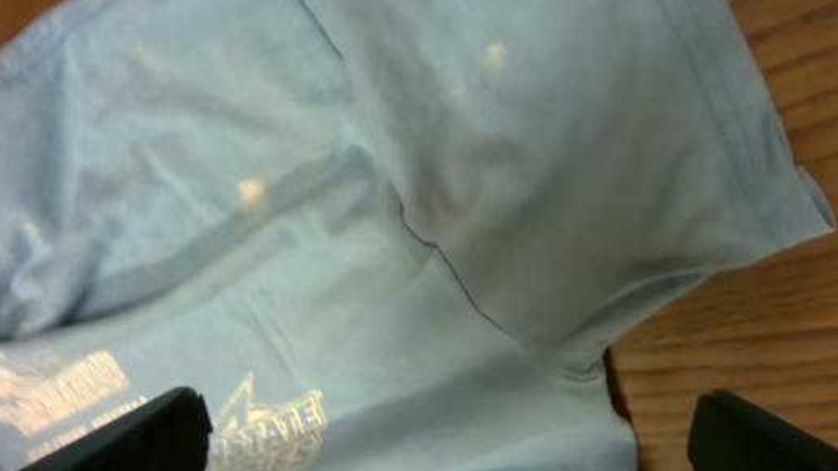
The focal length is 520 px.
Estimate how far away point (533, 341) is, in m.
0.195
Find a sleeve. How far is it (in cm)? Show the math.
Position in the image: (573, 124)
Opposite edges: (388, 173), (726, 3)
Apparent size = √((726 − 388)² + (173 − 3)²) = 378 px
Physical size ≈ 11.9 cm
Distance = focal length × physical size / apparent size = 520 × 11.9 / 378 = 16.4 cm
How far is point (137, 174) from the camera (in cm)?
21.9
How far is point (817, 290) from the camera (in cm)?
16.6
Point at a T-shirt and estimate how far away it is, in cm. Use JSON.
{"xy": [373, 161], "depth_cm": 19.1}
